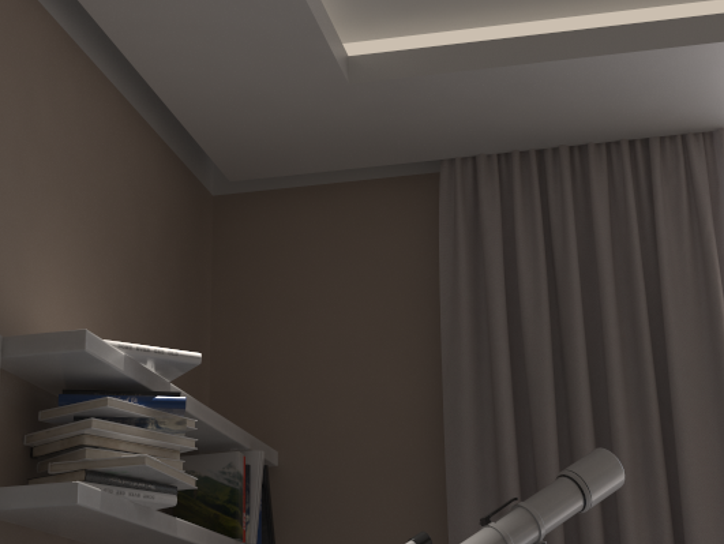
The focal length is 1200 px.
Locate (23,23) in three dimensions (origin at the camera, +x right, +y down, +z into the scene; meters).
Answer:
(-0.80, -0.59, 3.02)

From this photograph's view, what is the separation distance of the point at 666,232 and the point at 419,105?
853 millimetres

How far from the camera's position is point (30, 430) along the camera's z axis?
283 centimetres

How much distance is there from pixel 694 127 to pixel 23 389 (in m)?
2.16

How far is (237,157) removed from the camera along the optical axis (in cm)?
394

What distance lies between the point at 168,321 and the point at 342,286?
23.6 inches

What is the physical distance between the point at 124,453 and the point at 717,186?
6.70 ft

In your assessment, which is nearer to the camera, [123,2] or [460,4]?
[123,2]

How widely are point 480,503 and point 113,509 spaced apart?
4.14 feet

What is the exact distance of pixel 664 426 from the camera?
11.5 feet

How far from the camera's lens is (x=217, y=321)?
13.3ft

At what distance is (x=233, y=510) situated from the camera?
11.1 feet

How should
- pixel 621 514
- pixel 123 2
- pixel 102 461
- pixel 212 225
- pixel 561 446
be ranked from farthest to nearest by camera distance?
pixel 212 225
pixel 561 446
pixel 621 514
pixel 123 2
pixel 102 461

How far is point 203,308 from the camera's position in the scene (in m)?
4.00

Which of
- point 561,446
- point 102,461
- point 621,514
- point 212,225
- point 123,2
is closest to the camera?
point 102,461

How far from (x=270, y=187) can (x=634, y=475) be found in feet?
5.24

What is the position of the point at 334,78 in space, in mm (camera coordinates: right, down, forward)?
(-72, -546, 3460)

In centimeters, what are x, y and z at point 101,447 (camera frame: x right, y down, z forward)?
(-57, 39, 272)

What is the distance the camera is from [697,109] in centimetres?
363

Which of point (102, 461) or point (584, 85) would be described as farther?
point (584, 85)

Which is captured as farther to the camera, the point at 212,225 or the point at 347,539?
the point at 212,225

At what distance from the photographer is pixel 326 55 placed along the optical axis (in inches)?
132

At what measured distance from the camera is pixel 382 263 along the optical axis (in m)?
3.98
